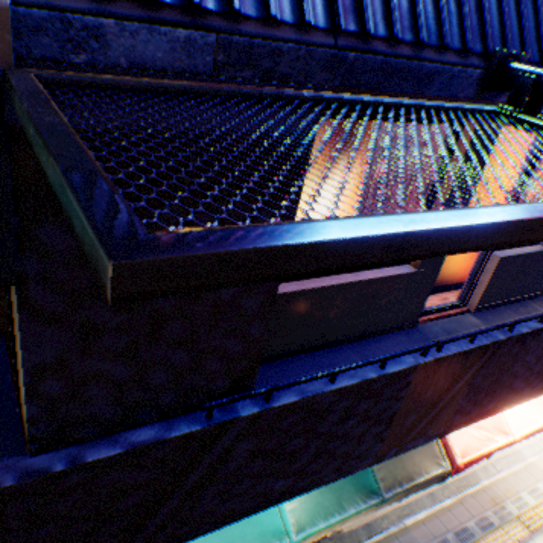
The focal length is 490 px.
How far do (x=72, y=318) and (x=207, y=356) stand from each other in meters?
0.82

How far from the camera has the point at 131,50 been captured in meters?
1.66

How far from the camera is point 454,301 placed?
22.6ft

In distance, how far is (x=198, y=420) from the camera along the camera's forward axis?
9.22 feet

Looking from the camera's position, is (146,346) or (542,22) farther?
(542,22)

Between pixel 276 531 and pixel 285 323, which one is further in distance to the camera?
pixel 276 531

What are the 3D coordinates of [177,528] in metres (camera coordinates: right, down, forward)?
(-0.64, 1.72, 3.20)

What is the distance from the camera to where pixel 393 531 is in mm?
8551

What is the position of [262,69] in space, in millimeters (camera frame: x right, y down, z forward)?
(-44, -810, 1963)

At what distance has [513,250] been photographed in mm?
6611

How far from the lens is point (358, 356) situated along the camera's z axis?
536cm

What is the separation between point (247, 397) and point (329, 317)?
235 centimetres

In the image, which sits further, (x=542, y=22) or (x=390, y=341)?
(x=390, y=341)

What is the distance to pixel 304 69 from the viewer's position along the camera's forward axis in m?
2.07

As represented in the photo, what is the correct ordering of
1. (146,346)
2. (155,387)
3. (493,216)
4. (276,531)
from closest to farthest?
(493,216), (146,346), (155,387), (276,531)

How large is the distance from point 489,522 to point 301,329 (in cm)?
685

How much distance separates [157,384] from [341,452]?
1918mm

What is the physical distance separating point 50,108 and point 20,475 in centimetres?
192

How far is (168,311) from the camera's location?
7.70 feet

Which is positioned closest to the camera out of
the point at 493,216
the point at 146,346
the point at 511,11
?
the point at 493,216

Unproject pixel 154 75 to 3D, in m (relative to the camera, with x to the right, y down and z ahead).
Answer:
(-0.43, -0.71, 1.74)

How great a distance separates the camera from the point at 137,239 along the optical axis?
0.67 m

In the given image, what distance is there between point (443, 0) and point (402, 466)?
542cm
